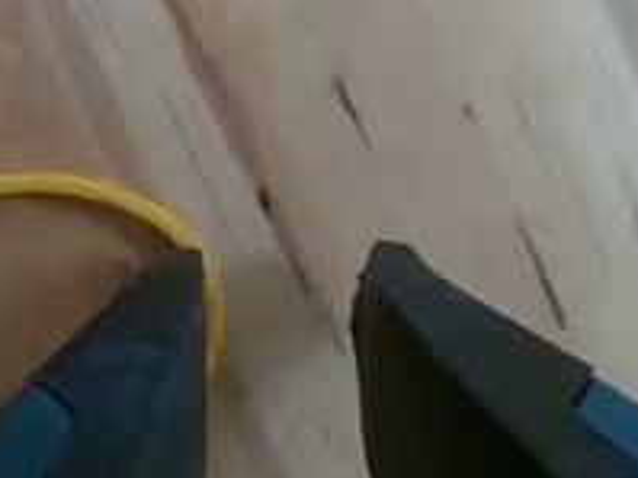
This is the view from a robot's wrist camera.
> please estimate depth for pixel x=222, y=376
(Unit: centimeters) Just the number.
11.6
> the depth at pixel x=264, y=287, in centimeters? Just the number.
11.6
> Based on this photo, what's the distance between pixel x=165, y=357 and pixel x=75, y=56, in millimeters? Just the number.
43
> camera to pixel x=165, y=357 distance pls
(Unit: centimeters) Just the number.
7.8
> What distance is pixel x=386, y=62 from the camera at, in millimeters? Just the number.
116
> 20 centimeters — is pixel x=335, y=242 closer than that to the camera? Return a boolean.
true
